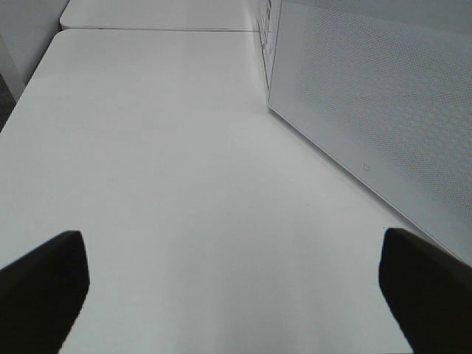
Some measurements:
Query: can u tell if the white microwave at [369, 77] is left or right of gripper
Options: left | right
Result: right
Query: How far is the white microwave beyond where the jaws currently end, along the gripper axis?
Options: 0.18 meters | 0.26 meters
Result: 0.26 meters
